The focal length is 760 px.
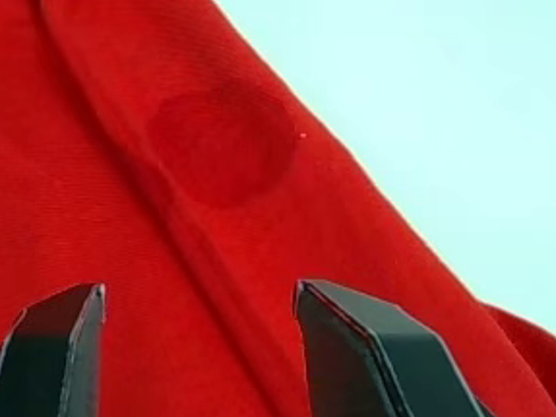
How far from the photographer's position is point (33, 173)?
7.78 inches

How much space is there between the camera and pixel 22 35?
23.4 cm

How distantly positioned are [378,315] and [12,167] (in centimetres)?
14.2

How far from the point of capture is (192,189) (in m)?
0.20

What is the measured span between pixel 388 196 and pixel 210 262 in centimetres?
6.2

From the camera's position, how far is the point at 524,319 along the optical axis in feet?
0.62

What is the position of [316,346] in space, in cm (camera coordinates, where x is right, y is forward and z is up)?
(0.4, 9.3, -1.7)

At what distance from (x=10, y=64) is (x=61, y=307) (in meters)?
0.16

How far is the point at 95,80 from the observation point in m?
0.22

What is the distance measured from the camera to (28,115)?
0.21 meters

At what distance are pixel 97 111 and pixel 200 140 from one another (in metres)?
0.03

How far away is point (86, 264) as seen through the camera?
181 mm

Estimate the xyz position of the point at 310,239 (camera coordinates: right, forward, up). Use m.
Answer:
(0.008, 0.191, -0.008)

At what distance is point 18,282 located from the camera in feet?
0.57

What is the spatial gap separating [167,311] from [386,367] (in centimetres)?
10.9

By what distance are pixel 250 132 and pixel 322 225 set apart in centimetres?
3.6

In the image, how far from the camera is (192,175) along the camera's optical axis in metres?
0.20

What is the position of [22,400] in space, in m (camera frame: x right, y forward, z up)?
(-0.023, 0.066, -0.017)
